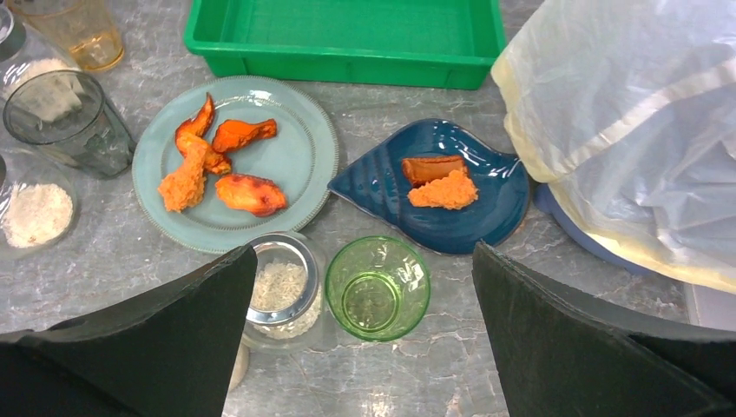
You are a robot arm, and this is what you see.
Moving straight along its axis, the tool tip reaches the level of the blue dish located at (371,184) after 0.198 m.
Only counting the approach direction, the silver-lidded jar located at (285,317) is forward of the fingertip plane by 0.029 m.
Measured sideways from the fingers, the position of the silver-lidded jar located at (285,317) is 0.057 m to the left.
